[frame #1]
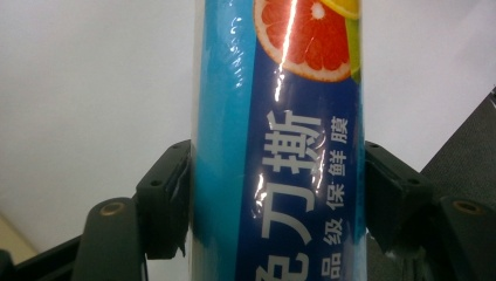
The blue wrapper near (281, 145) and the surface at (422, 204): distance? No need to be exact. 4 cm
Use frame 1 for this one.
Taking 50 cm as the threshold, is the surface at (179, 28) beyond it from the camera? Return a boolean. false
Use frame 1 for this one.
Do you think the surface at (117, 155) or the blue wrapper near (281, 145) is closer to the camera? the blue wrapper near (281, 145)
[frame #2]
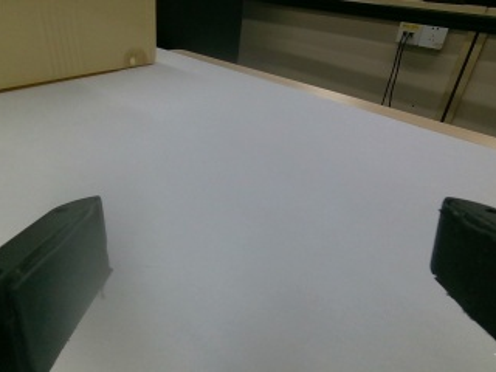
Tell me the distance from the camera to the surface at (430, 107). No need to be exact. 144 cm
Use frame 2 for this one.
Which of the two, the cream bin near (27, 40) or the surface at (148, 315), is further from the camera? the cream bin near (27, 40)
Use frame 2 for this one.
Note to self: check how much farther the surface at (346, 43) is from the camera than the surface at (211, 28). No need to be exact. 35 cm
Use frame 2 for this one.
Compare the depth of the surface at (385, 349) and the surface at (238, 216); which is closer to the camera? the surface at (385, 349)
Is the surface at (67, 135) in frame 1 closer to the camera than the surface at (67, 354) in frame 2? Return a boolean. false
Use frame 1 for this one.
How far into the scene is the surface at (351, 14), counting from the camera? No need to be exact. 7 cm
